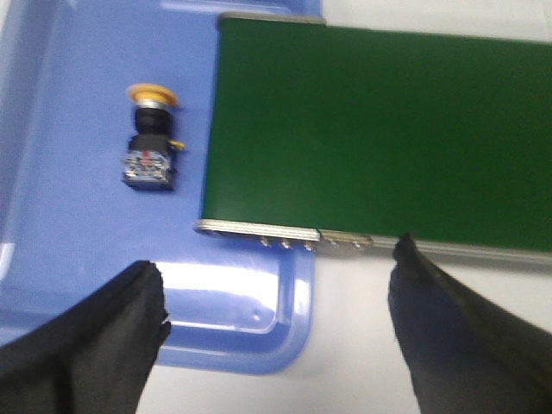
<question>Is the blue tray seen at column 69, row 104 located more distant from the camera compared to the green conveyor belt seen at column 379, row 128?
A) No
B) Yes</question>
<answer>B</answer>
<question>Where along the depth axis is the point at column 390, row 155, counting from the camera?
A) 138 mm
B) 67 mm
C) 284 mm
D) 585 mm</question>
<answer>C</answer>
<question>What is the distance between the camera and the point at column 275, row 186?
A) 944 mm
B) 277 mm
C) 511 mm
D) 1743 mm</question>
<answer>B</answer>
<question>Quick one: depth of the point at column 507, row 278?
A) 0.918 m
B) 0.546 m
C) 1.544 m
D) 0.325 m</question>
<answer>D</answer>
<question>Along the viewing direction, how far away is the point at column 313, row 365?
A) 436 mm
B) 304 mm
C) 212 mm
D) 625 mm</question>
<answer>B</answer>
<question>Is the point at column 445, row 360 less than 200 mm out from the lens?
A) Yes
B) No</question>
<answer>A</answer>
